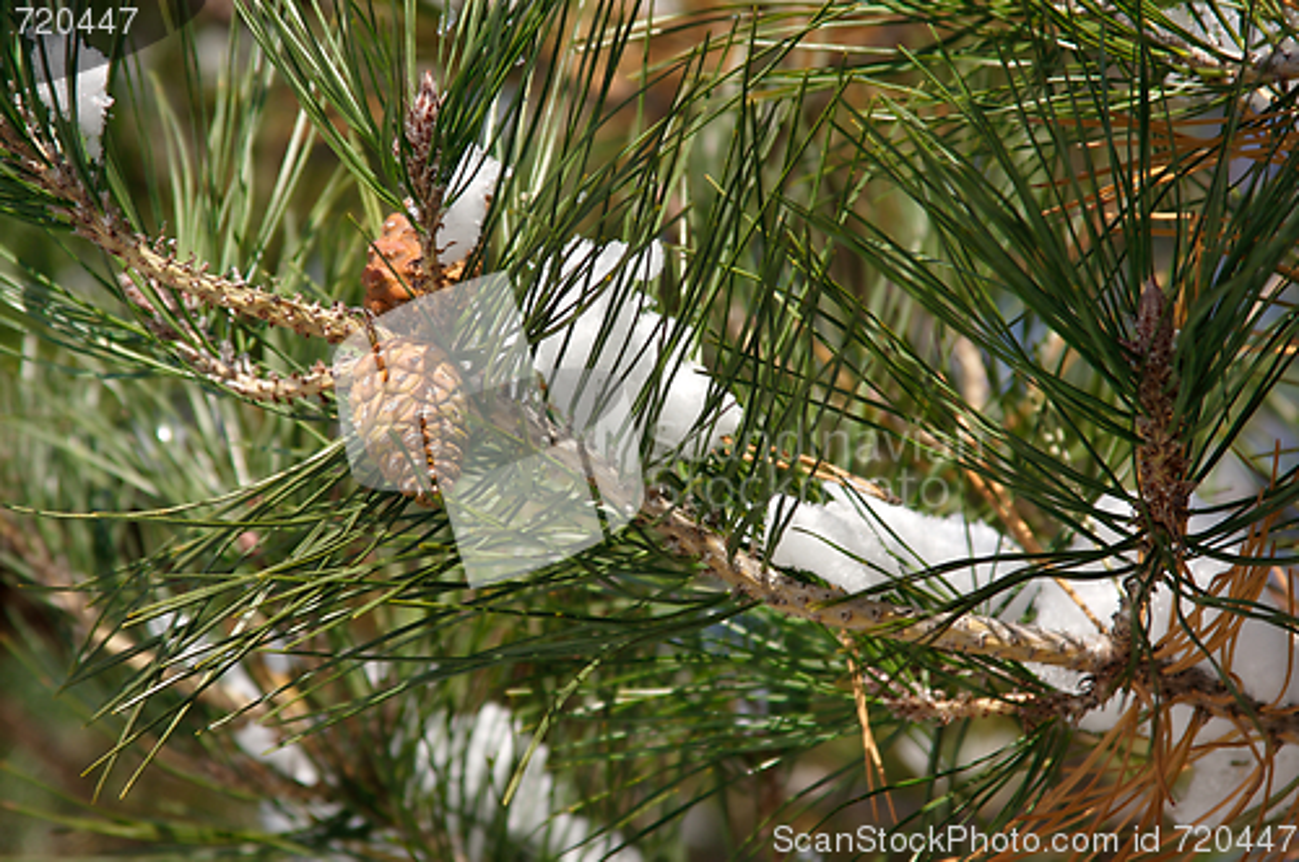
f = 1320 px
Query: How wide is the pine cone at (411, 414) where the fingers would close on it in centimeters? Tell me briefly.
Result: roughly 3.5 centimetres
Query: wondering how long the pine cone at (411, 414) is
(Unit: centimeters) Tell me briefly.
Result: I make the pine cone at (411, 414) about 5.0 centimetres.
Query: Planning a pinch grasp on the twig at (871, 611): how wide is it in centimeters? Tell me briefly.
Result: The twig at (871, 611): about 1.1 centimetres.
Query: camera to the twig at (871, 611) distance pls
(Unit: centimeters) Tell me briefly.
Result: It's roughly 44.2 centimetres from the lens.
